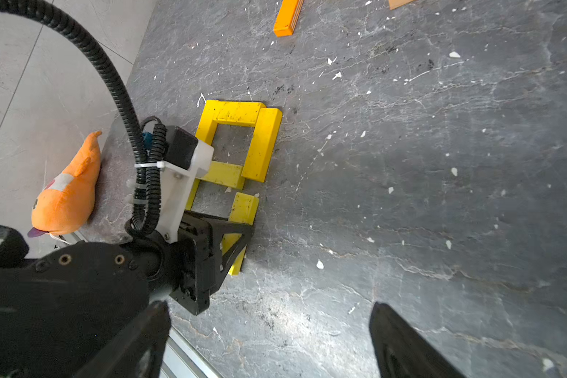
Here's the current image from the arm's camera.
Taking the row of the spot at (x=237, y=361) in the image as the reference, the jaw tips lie above it.
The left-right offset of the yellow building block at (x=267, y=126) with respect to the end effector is 0.4 in left.
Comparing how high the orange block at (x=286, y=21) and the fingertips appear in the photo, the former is higher.
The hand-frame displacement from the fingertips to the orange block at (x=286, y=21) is 0.6 in right, 4.5 in up and 13.1 in forward.
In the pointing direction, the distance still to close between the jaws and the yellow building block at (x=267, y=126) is 9.5 in.
